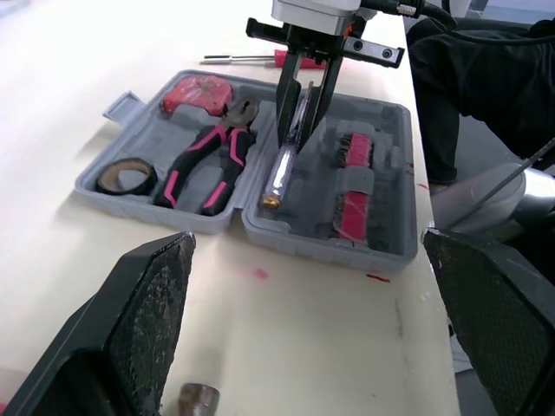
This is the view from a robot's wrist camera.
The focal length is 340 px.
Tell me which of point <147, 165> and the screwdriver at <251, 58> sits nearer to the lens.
Point <147, 165>.

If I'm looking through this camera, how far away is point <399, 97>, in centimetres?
39.6 cm.

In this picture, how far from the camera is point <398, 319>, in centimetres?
21.1 cm.

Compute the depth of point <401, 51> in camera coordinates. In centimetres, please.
21.6 cm.

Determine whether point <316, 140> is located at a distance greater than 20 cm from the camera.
Yes.

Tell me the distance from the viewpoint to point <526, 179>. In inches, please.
14.4 in.

